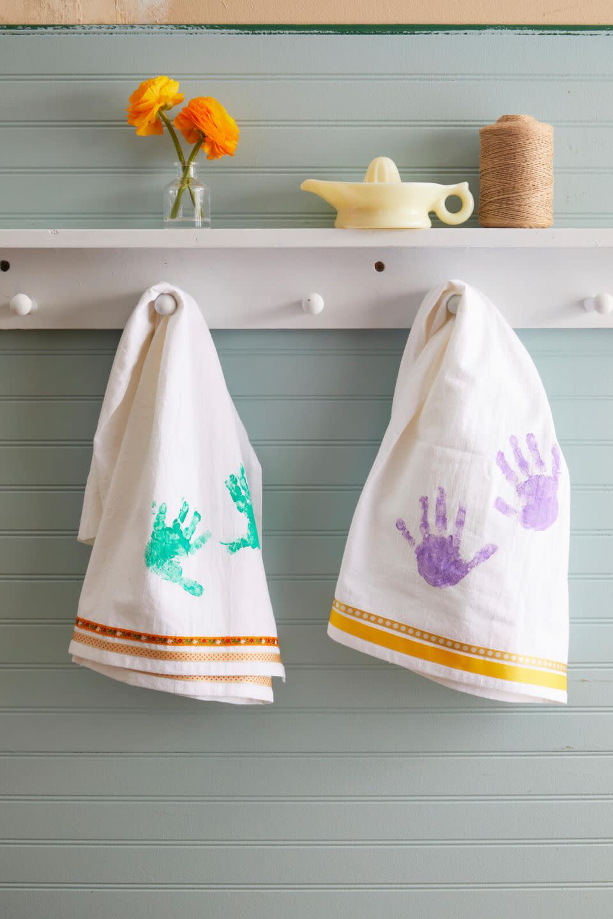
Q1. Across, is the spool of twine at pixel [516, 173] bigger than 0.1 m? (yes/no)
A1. No

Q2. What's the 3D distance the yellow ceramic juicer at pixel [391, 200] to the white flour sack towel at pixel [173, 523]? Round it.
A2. 0.38 m

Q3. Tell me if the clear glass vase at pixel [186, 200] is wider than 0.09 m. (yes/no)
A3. No

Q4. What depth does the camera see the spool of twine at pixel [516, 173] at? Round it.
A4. 1.06 m

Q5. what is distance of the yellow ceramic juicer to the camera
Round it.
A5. 1.04 m

